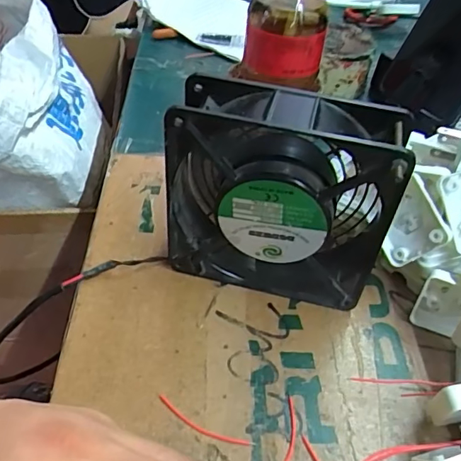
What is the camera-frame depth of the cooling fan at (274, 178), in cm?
27.8
